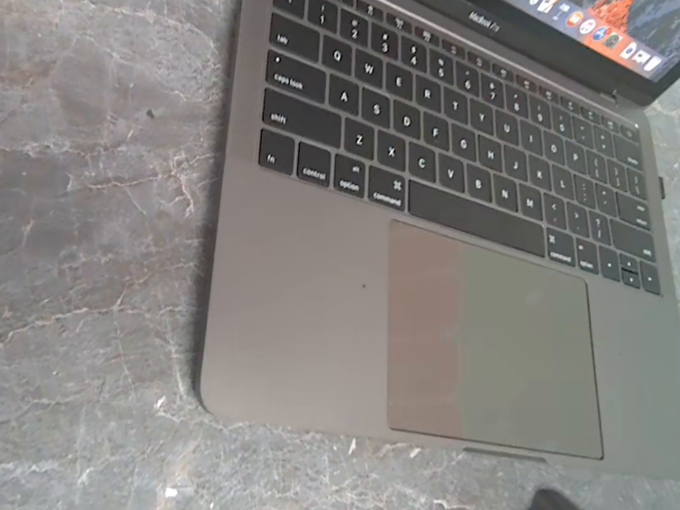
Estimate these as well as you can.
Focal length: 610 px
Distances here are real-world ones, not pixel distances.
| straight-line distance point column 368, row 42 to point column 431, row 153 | 59 millimetres. |
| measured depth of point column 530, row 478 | 318 millimetres. |
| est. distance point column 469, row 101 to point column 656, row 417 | 187 millimetres. |
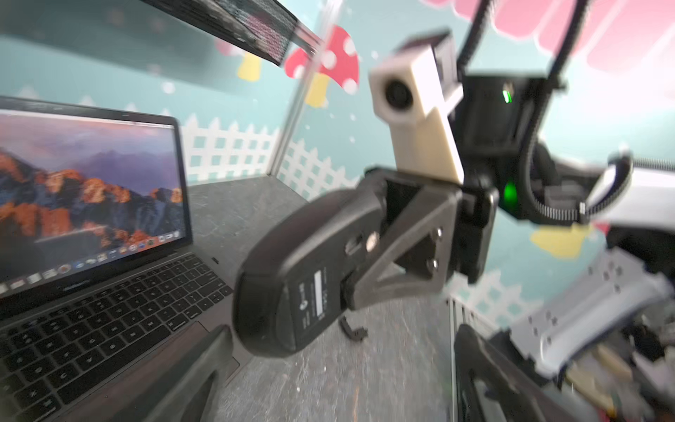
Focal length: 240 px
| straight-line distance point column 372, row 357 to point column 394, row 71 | 438 millimetres. |
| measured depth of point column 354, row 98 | 738 millimetres. |
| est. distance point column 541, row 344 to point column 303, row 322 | 487 millimetres. |
